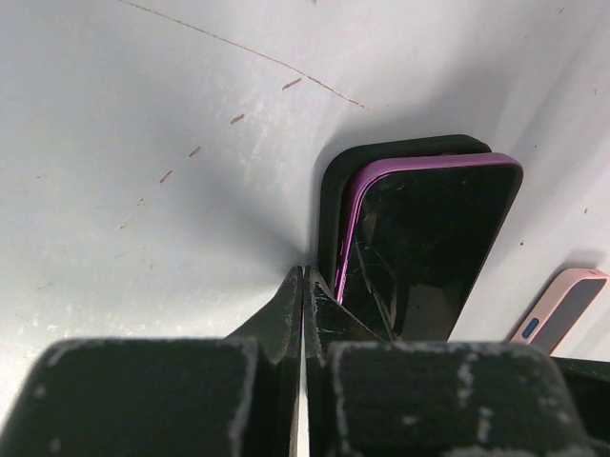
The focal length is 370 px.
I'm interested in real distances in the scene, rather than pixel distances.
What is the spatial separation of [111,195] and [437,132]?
0.117 metres

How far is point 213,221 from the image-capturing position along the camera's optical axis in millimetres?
122

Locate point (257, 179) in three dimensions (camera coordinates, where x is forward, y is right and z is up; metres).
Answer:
(0.122, -0.015, 0.016)

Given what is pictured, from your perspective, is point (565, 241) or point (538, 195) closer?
point (538, 195)

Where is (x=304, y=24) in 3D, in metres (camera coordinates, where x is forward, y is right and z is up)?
(0.104, 0.000, 0.056)

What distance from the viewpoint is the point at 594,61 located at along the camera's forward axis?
0.167m

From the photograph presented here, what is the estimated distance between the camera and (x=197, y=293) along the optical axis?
13.4 cm

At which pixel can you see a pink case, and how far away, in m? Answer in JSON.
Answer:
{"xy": [563, 307], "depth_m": 0.278}

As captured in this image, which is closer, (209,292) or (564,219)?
(209,292)

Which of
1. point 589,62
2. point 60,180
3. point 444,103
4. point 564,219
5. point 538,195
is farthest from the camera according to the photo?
point 564,219

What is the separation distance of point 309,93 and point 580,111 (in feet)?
0.498

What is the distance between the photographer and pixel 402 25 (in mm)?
117

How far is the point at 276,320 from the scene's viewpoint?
0.091 metres

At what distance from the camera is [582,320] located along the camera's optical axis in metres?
0.361

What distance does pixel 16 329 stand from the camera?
0.111 m

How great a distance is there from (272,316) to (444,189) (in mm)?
80

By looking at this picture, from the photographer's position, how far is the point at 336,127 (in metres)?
0.125

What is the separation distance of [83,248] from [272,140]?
0.210 ft

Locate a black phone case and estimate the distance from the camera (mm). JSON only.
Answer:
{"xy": [334, 187], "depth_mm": 129}
